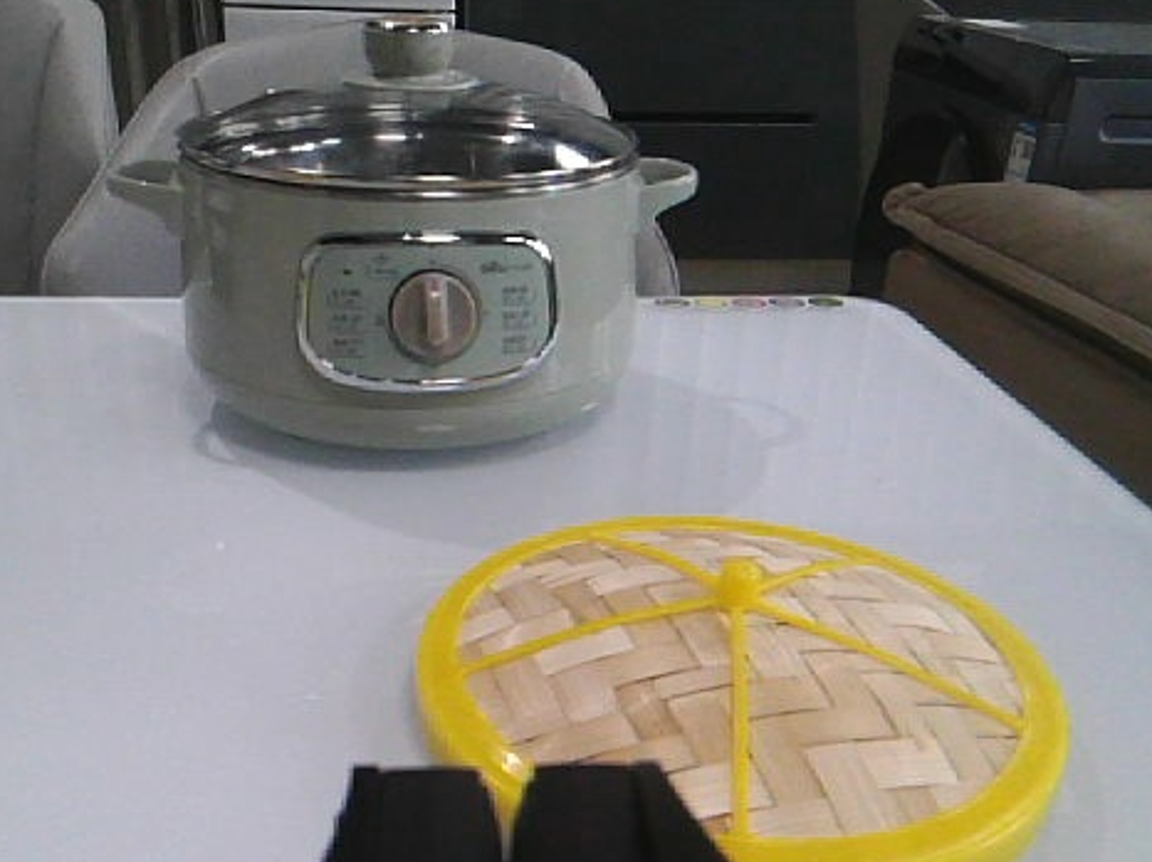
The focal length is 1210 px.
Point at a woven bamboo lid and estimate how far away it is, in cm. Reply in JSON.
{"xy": [844, 715], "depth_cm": 37.7}
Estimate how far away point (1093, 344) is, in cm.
127.0
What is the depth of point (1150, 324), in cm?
118.9
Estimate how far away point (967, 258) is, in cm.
150.8
